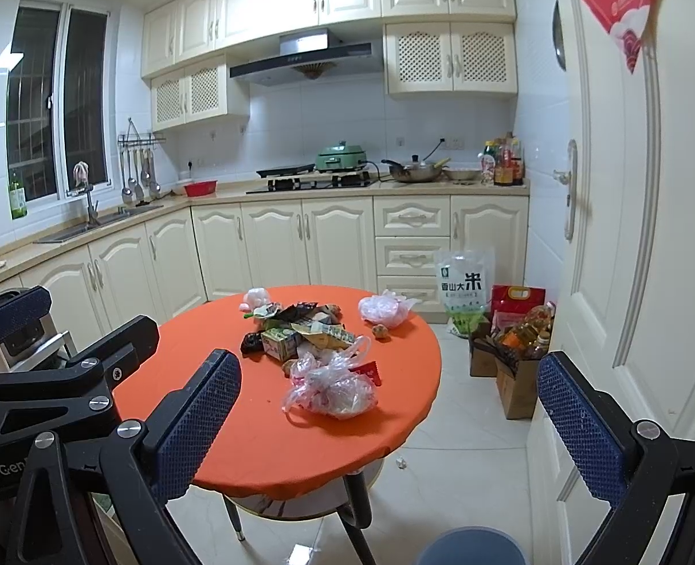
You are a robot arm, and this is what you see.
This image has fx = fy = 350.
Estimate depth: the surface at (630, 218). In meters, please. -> Approximately 0.39 m.
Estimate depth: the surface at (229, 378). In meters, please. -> Approximately 0.11 m.
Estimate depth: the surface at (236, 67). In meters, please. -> Approximately 1.70 m.
